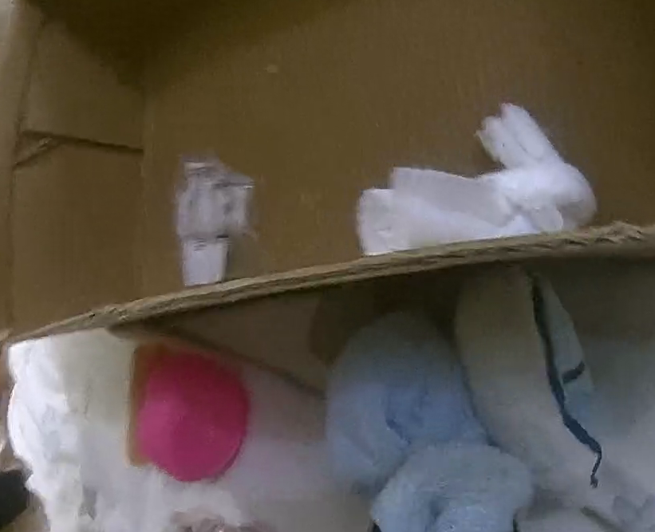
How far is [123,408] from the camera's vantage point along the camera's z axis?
0.760ft

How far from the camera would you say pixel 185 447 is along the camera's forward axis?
0.547 feet

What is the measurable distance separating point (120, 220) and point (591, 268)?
22.7 centimetres

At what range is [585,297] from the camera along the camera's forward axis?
131mm

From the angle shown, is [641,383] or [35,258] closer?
[641,383]

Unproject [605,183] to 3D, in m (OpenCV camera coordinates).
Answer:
(0.084, -0.030, 0.136)

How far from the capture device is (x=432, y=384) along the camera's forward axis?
0.116 m

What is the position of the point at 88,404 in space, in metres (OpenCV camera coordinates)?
(-0.141, 0.068, 0.252)

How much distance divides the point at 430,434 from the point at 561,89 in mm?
122

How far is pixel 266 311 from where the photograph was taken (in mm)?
192

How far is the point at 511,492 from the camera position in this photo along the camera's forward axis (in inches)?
3.67

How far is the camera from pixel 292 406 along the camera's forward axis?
0.574ft

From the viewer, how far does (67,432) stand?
0.860ft

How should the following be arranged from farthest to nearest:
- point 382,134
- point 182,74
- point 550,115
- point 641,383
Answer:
point 182,74 > point 382,134 > point 550,115 > point 641,383

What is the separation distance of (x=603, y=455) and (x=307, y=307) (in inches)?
4.48

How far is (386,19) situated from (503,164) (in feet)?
0.294

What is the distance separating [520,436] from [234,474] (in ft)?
0.398

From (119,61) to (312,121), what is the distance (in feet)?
0.475

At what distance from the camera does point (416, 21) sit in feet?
0.592

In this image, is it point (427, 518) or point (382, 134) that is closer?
point (427, 518)

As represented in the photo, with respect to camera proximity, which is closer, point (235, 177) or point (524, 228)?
point (524, 228)

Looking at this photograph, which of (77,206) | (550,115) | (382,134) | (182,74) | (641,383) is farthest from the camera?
(182,74)

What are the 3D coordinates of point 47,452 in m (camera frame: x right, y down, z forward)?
(-0.194, 0.105, 0.273)
